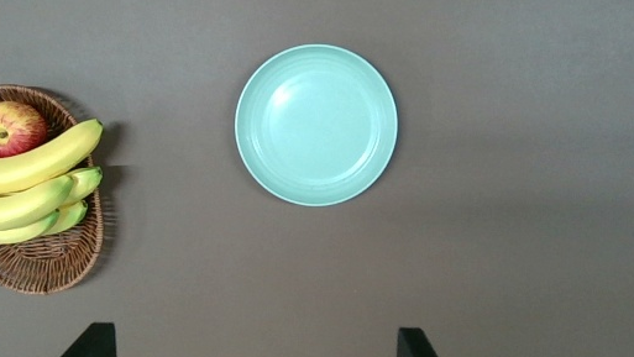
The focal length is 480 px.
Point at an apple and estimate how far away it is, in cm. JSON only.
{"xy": [9, 127], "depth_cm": 56.7}
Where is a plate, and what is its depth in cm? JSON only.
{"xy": [317, 119], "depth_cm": 60.8}
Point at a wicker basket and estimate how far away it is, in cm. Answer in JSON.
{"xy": [51, 263], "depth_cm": 66.0}
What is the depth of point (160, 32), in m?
0.61
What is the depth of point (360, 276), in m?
0.64
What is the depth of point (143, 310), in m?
0.68
